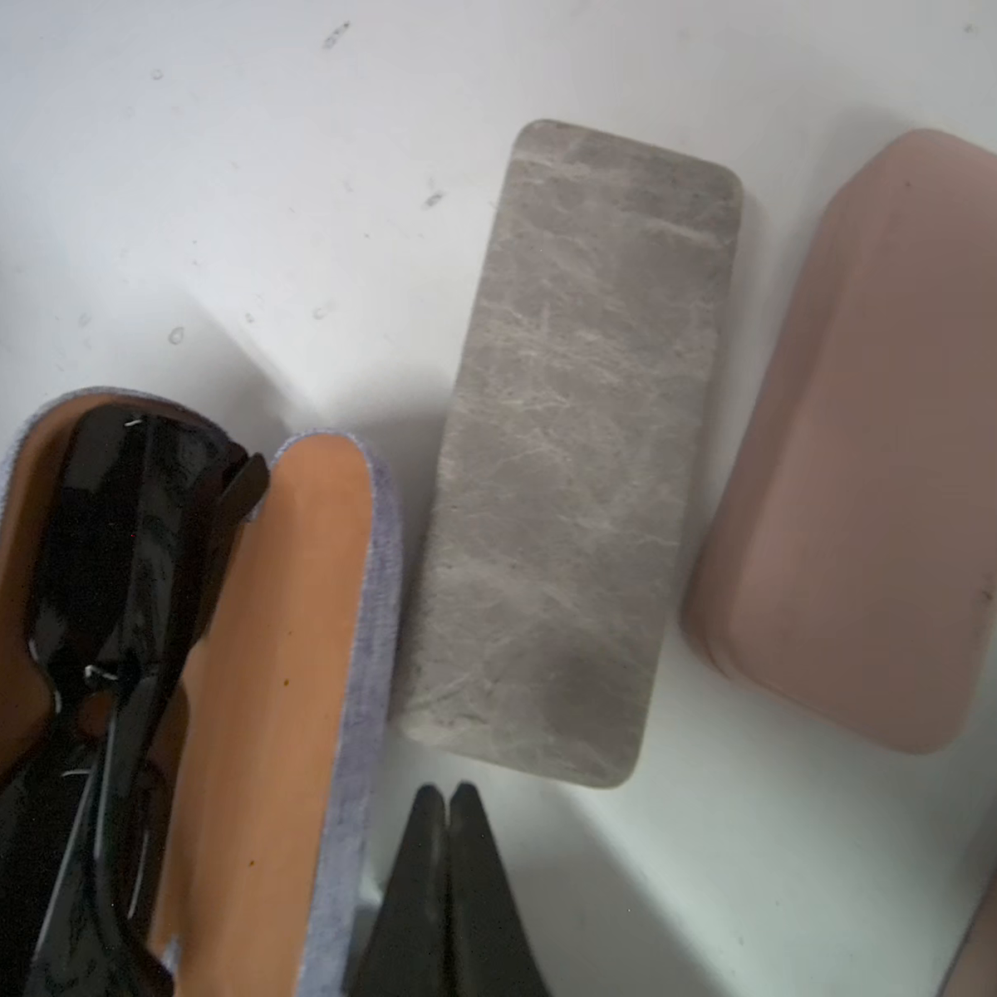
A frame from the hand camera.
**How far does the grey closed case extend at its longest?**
The real-world length of the grey closed case comes to approximately 6.2 in.

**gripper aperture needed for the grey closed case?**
A grasp on the grey closed case requires a jaw opening of about 2.5 in.

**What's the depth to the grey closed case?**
The grey closed case lies at roughly 5.7 in from the camera.

